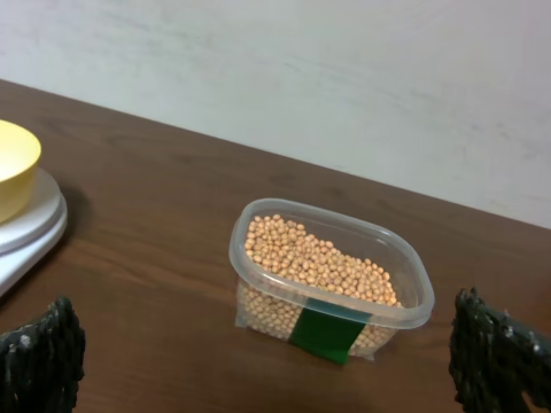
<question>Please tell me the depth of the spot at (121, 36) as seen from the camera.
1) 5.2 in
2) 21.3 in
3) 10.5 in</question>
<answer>2) 21.3 in</answer>
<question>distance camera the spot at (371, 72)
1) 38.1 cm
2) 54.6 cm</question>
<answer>2) 54.6 cm</answer>
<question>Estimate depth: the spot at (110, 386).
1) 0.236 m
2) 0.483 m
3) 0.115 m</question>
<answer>1) 0.236 m</answer>
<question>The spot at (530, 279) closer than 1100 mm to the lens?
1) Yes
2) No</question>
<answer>1) Yes</answer>
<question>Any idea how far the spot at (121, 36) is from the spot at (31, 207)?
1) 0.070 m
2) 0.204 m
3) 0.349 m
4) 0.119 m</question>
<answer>3) 0.349 m</answer>
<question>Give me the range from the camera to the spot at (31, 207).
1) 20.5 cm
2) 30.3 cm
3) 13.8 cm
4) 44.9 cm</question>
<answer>2) 30.3 cm</answer>
